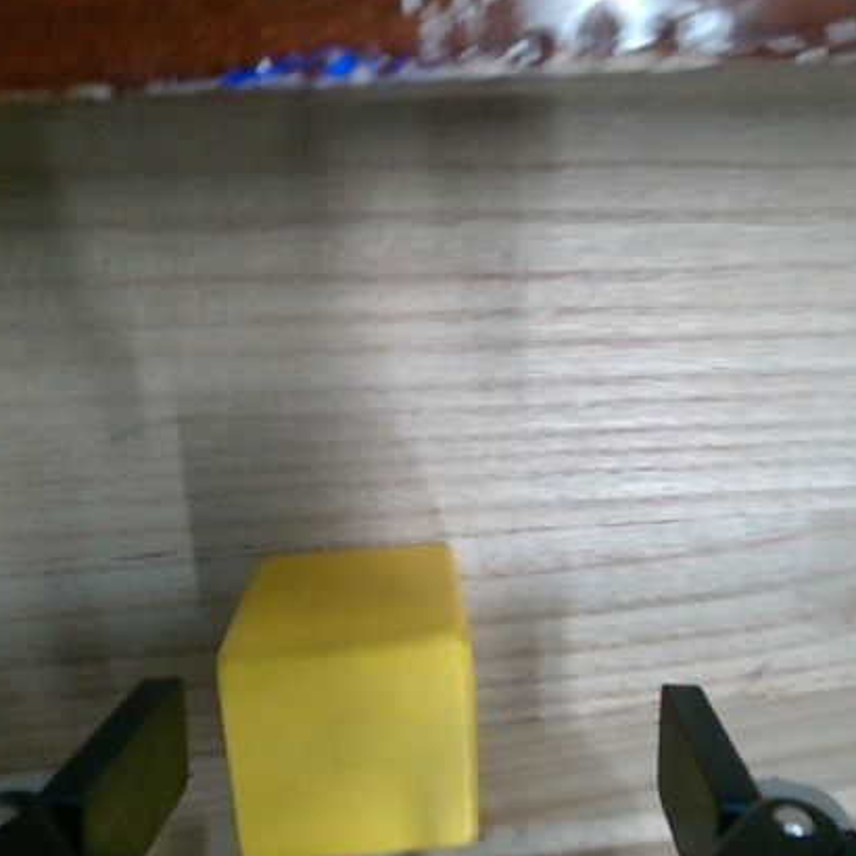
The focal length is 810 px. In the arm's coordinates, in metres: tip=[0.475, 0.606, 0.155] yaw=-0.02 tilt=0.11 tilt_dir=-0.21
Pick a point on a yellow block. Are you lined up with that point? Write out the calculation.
Yellow block: at (345, 658)
Where the gripper would land: (430, 704)
Offset right in the picture ≈ -0.016 m
Offset up in the picture ≈ 0.015 m
Picture right, in the arm's axes = (cos(yaw), sin(yaw)) = (cos(-0.02), sin(-0.02)) = (1.000, -0.020)
Picture up, in the arm's axes = (-sin(yaw), cos(yaw)) = (0.020, 1.000)
Move = offset right · picture right + offset up · picture up = -0.016 · (1.000, -0.020) + 0.015 · (0.020, 1.000) = (-0.016, 0.015) m
New position = tip + move = (0.475, 0.606) + (-0.016, 0.015) = (0.459, 0.621) m
Length of the move = √((-0.016)² + 0.015²) = 0.022 m
Lined up (within 0.02 m)? 0.022 ≥ 0.02, so no
